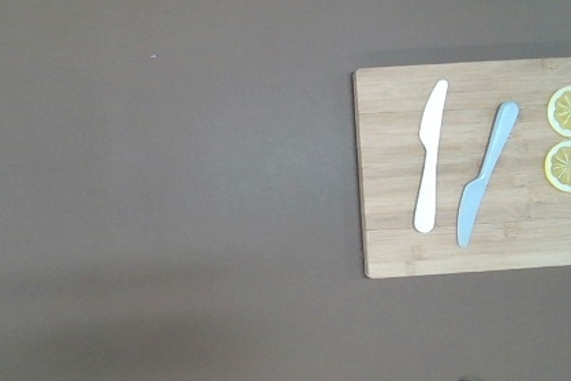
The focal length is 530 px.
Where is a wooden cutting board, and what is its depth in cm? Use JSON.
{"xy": [532, 224], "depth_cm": 59.9}
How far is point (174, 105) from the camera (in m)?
0.604
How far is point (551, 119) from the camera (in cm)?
60.0
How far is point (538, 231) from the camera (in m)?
0.599
